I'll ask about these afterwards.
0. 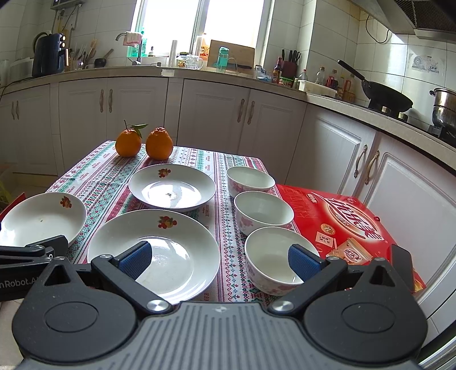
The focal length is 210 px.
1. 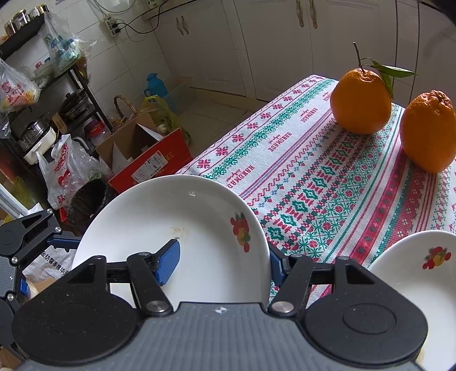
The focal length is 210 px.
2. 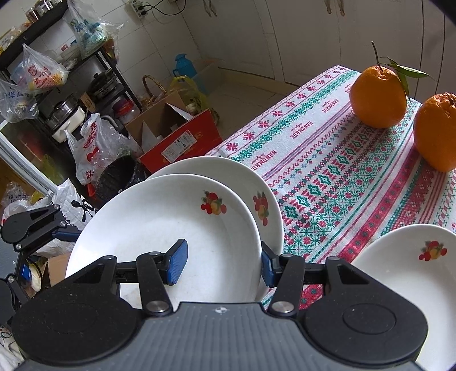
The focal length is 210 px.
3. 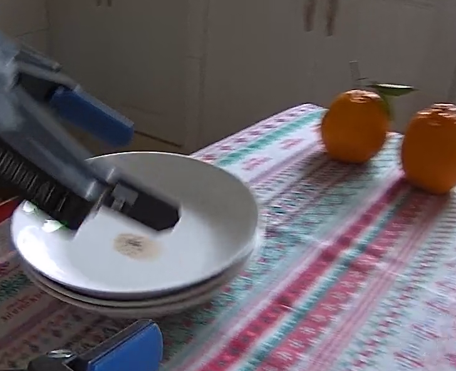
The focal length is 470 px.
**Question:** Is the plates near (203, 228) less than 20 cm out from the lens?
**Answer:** no

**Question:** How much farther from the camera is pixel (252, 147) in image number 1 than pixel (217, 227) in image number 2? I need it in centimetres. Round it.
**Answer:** 8 cm

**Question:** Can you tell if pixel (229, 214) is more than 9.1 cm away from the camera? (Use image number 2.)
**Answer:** yes

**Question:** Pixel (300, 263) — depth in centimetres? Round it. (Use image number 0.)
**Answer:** 11 cm

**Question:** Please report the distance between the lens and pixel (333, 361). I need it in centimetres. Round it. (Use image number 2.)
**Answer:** 3 cm

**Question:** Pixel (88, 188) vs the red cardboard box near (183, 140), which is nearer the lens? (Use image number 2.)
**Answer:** the red cardboard box near (183, 140)

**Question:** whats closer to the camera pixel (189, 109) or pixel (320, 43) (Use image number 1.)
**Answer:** pixel (320, 43)

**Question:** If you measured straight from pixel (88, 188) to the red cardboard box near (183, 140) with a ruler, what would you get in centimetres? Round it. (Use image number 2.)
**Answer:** 71 cm

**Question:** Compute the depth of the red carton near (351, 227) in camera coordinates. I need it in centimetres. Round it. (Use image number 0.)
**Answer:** 47 cm

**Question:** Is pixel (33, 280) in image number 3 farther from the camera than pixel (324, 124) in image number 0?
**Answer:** no

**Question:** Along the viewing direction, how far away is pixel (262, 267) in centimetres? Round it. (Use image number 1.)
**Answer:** 11 cm

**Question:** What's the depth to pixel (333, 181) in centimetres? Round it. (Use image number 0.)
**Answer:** 91 cm

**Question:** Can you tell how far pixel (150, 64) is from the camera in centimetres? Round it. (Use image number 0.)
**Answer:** 134 cm

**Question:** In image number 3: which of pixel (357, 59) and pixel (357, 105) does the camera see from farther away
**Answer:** pixel (357, 59)

